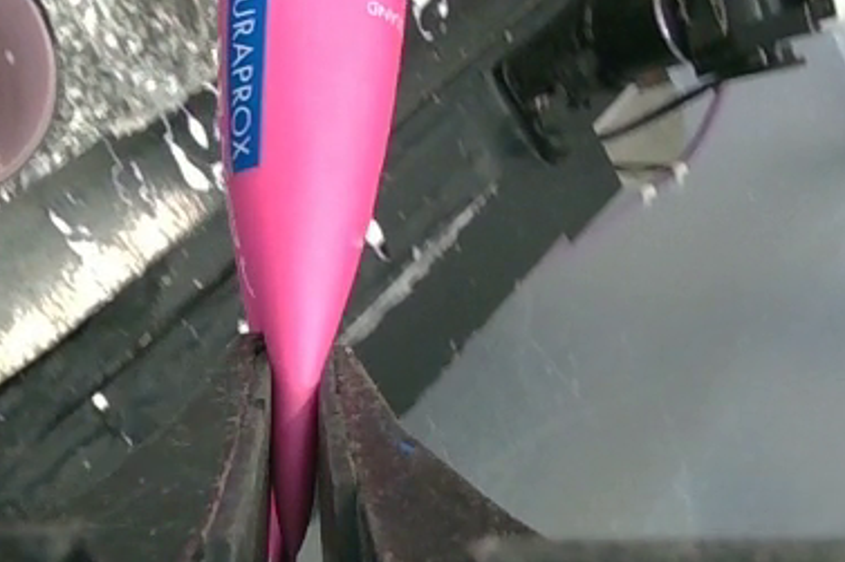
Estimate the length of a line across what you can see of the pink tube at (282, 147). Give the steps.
Actual size ≈ 2.3 cm
Edges: (224, 147), (384, 149)
Size in pixels = sqrt((384 - 224)^2 + (149 - 147)^2) = 160 px
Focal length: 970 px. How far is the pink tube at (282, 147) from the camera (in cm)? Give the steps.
Distance from the camera = focal length * actual size / size in pixels = 970 * 2.3 / 160 = 13.9 cm
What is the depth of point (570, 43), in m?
0.591
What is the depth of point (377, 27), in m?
0.140
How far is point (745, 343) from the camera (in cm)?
67.8
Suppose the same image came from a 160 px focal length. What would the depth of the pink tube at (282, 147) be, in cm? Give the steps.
Distance from the camera = focal length * actual size / size in pixels = 160 * 2.3 / 160 = 2.3 cm
